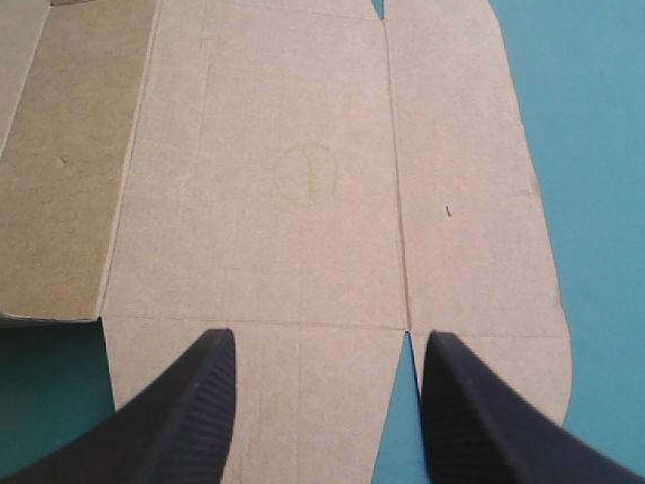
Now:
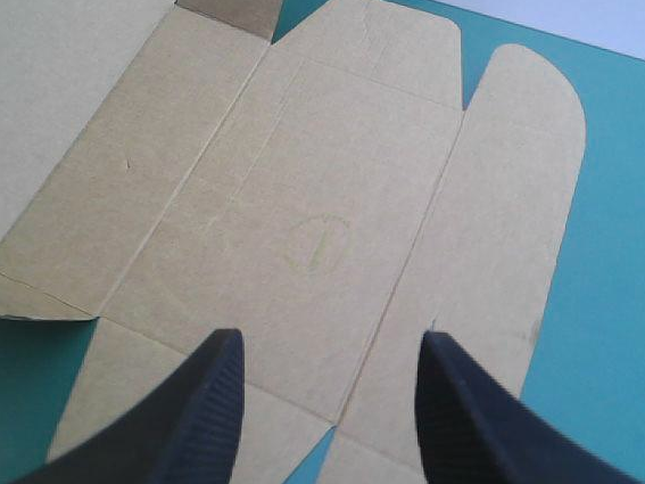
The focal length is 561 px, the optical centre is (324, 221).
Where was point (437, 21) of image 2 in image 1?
out of view
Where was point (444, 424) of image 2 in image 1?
on the gripper
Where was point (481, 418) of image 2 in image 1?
on the gripper
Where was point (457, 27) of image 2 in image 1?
out of view
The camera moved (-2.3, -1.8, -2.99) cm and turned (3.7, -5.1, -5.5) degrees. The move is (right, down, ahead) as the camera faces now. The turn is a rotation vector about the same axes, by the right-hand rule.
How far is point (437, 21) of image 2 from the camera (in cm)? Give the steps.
In image 1: out of view, so can't triangulate
Depth ≈ 56.2 cm
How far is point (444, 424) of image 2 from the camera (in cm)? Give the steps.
In image 1: it moves with the camera, so can't triangulate
Depth ≈ 9.9 cm
